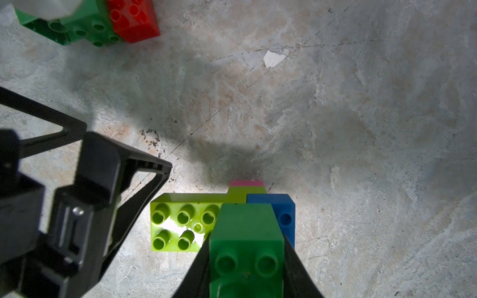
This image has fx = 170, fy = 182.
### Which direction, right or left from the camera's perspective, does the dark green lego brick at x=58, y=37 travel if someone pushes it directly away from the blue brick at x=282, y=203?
Left

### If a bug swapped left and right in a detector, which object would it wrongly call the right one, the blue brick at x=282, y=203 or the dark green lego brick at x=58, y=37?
The dark green lego brick

